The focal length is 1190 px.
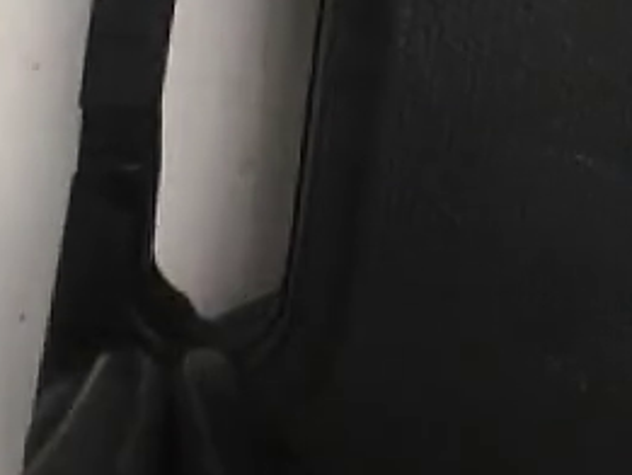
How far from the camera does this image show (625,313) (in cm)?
17.2

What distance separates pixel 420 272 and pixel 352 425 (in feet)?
0.081

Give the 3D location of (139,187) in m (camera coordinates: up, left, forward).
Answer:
(0.007, 0.026, 0.174)

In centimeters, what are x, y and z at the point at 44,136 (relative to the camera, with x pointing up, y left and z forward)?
(1.9, 5.2, 22.5)

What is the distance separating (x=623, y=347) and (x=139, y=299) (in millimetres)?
68

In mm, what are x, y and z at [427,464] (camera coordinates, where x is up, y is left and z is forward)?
(-32, -16, 178)

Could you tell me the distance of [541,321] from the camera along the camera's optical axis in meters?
0.173

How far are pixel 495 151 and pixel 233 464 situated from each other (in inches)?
3.43

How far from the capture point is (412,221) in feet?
0.561

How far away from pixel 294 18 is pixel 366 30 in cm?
5.3

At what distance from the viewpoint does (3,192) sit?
0.747ft

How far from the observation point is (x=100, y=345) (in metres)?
0.177

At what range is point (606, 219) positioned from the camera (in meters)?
0.170

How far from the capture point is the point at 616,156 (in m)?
0.168

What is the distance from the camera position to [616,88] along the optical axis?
166 millimetres

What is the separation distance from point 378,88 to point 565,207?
3.0cm

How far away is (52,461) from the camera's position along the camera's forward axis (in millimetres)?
93
